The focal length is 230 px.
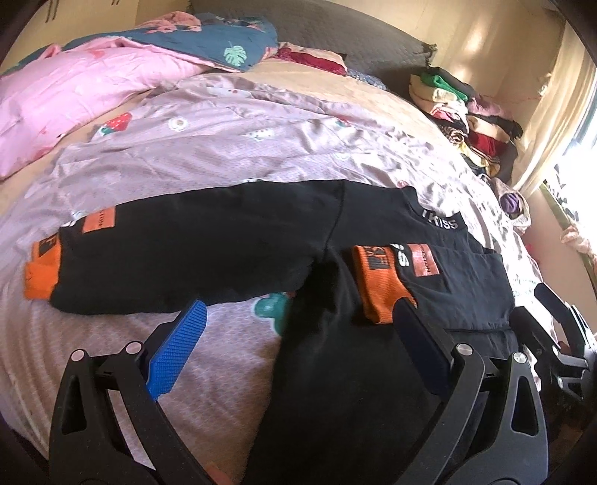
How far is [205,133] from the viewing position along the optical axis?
31.2 centimetres

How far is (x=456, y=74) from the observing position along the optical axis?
144.0cm

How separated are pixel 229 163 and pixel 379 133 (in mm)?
439

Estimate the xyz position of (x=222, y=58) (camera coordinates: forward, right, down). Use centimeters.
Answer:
(60.4, -27.1, -64.3)

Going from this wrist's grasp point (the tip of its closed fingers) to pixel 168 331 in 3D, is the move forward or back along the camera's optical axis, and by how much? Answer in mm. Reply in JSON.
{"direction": "back", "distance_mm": 55}

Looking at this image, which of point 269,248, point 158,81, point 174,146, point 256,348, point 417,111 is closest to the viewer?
point 256,348

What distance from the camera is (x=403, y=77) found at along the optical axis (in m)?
1.418

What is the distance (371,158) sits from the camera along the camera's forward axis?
16.36 inches

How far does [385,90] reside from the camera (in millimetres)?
1383

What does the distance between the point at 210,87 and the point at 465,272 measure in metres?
0.612

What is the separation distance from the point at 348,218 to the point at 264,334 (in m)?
0.160

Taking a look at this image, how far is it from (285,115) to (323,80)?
737 mm

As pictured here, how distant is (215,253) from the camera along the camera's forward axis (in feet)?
0.630

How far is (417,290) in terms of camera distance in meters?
0.218

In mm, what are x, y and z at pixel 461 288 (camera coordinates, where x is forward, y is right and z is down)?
(256, 229, 71)

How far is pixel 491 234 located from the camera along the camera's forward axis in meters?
0.407

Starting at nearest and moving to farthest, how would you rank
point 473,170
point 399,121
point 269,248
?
point 269,248, point 399,121, point 473,170

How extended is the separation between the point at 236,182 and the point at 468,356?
26.8 cm

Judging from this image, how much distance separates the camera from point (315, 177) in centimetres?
31.9

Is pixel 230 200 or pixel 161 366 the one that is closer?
pixel 161 366

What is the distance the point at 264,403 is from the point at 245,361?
0.034m

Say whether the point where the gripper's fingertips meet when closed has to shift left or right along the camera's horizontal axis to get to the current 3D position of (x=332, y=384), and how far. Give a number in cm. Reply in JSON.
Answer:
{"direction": "right", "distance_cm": 2.6}

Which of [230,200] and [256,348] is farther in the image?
[230,200]

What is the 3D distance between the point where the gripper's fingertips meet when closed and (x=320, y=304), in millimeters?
60

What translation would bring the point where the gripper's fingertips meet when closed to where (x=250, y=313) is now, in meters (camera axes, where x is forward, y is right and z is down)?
(0.046, -0.038, 0.027)

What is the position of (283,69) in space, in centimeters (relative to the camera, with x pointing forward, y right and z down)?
(90.4, -7.3, -81.7)
